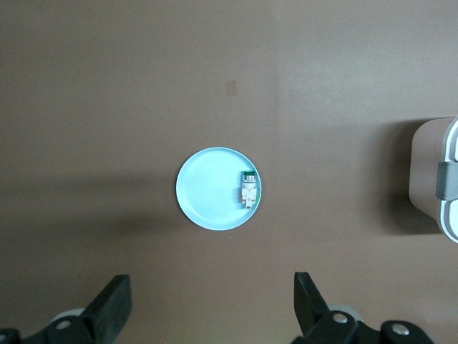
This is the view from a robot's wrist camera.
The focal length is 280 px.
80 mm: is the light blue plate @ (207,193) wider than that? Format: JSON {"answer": true}
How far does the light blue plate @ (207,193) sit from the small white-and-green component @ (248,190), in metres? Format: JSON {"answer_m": 0.095}
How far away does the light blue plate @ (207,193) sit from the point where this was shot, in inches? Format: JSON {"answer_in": 24.3}
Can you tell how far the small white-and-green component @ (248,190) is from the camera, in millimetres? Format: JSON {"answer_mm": 584}
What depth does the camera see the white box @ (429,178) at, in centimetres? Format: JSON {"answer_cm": 50.9}
